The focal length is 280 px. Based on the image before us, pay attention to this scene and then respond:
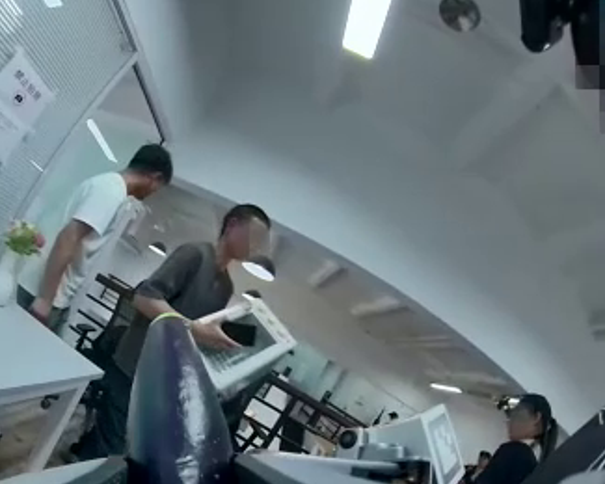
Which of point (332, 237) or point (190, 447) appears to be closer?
point (190, 447)

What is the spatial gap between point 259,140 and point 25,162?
85.90 inches

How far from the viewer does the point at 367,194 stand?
2949 millimetres

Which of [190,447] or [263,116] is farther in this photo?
[263,116]

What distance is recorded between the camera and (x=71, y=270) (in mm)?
967

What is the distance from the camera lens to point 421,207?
120.39 inches

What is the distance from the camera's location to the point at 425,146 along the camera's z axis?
10.983 ft

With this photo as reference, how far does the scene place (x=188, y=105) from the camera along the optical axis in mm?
2576

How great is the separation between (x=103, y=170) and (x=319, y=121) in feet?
7.316

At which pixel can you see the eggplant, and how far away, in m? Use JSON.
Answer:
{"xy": [179, 419], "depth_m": 0.085}

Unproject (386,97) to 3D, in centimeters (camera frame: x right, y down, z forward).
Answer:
(91.6, -148.2, 306.2)

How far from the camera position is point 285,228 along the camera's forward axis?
102.75 inches

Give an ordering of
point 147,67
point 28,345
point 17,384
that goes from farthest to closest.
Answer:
point 147,67 → point 28,345 → point 17,384

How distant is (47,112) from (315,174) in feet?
7.461

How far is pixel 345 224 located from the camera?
2750 millimetres

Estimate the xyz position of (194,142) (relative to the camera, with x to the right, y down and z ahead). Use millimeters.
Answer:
(-1013, -1055, 2758)

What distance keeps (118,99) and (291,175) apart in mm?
1636

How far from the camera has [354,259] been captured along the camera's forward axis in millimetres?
2633
